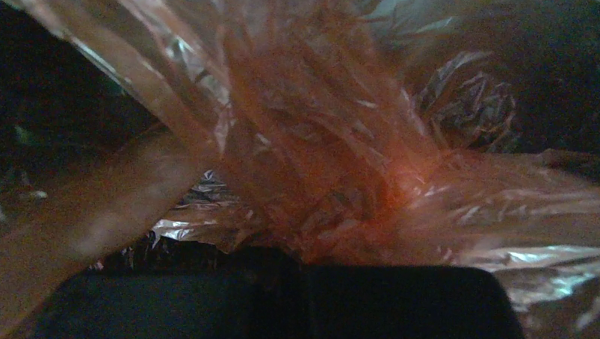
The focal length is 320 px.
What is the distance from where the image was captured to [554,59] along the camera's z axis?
0.345 feet

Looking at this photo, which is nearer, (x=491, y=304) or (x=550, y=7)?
(x=491, y=304)

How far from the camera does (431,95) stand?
0.111 metres

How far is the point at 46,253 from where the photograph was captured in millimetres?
84

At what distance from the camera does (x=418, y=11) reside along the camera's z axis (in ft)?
0.337

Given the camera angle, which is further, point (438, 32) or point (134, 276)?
point (438, 32)

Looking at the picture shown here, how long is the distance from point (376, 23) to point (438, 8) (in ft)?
0.063

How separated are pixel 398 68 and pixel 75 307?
106 millimetres

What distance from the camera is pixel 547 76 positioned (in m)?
0.107

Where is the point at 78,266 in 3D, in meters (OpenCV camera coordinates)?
(-0.061, 0.027, 0.087)

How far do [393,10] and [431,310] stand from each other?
9.8 cm

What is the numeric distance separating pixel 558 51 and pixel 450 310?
113 millimetres

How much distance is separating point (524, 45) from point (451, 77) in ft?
0.080

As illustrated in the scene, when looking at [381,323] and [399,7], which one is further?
[399,7]

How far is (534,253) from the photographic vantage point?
0.083 metres

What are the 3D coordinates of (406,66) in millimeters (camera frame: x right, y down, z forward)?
(36, -35, 108)

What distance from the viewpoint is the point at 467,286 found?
0.033m

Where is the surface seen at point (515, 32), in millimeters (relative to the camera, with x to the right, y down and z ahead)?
(70, -45, 105)

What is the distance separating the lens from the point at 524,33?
0.343ft

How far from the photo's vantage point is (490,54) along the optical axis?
10.7 centimetres
